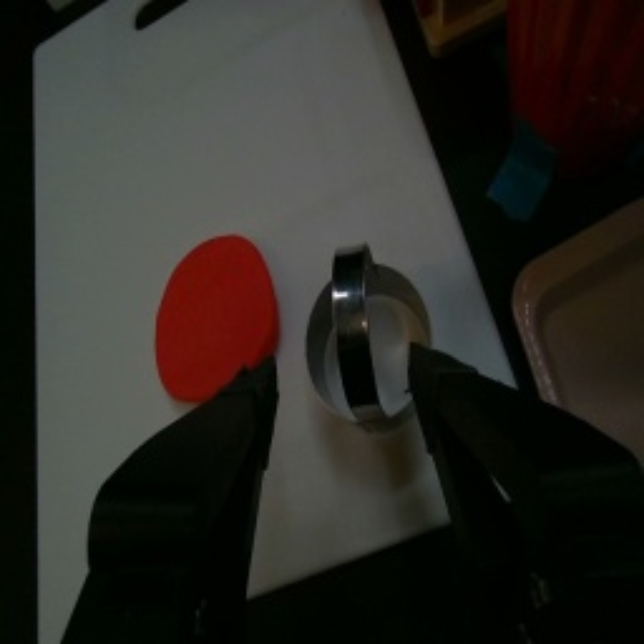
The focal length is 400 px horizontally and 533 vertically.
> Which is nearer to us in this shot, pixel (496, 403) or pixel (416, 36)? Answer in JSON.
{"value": "pixel (496, 403)"}
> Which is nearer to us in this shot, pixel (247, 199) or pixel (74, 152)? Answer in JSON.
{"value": "pixel (247, 199)"}
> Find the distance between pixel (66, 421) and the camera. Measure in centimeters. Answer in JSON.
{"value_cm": 22.9}
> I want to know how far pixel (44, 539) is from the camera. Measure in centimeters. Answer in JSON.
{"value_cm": 21.4}
